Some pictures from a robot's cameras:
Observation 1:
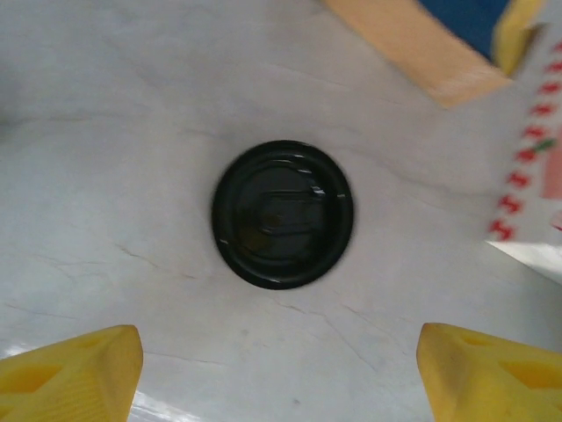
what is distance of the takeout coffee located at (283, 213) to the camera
Around 0.226 metres.
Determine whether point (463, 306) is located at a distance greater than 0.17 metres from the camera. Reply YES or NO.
YES.
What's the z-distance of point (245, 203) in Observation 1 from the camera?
Around 0.219 metres.
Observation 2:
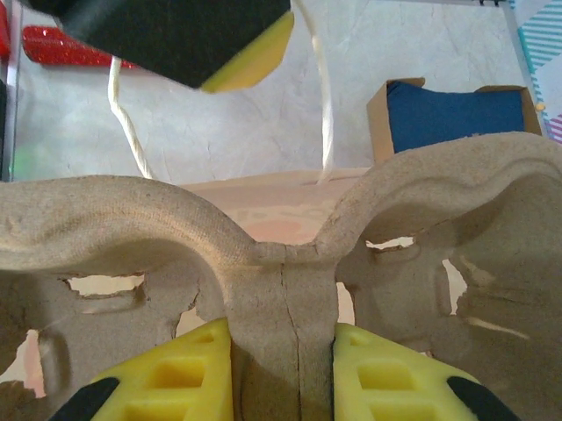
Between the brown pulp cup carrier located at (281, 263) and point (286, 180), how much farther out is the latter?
Around 0.350 metres.
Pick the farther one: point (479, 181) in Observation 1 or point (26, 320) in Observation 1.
Point (479, 181) in Observation 1.
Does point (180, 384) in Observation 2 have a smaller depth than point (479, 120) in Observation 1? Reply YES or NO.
YES.
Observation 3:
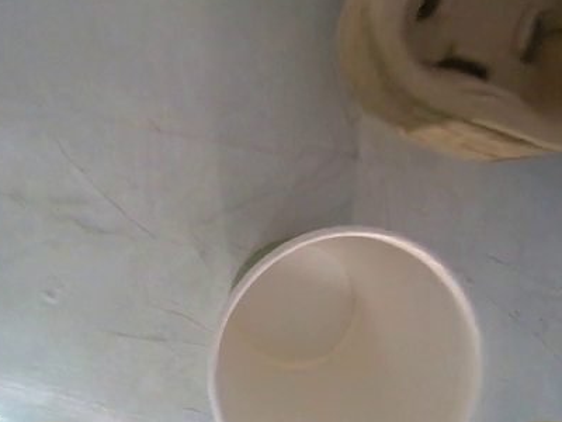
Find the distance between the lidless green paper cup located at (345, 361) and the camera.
Around 0.257 metres.
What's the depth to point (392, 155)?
Around 0.281 metres.
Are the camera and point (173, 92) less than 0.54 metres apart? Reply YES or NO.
YES.
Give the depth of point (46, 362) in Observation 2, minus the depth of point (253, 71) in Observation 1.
-0.128 metres.
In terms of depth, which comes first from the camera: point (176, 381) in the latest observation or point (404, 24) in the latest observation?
Point (404, 24) in the latest observation.
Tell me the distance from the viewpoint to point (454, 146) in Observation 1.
Around 0.276 metres.
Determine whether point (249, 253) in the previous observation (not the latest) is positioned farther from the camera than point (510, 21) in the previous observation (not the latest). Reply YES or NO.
NO.
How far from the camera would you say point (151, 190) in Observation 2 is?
Around 0.071 metres.
